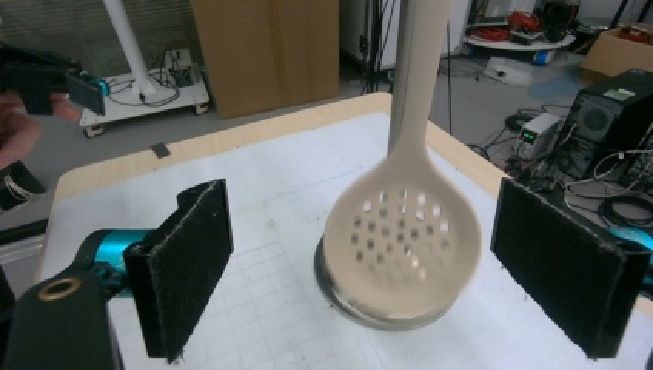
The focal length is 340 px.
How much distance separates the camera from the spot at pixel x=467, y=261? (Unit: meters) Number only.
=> 0.21
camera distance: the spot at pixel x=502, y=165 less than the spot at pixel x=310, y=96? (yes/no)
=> Yes
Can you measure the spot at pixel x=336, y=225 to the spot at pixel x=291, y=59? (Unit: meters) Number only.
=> 1.74
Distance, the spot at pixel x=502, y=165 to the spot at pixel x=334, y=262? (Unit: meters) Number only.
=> 1.50
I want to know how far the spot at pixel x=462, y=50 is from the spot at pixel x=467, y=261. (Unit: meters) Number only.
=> 2.73
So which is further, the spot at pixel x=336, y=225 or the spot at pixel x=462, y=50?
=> spot at pixel x=462, y=50
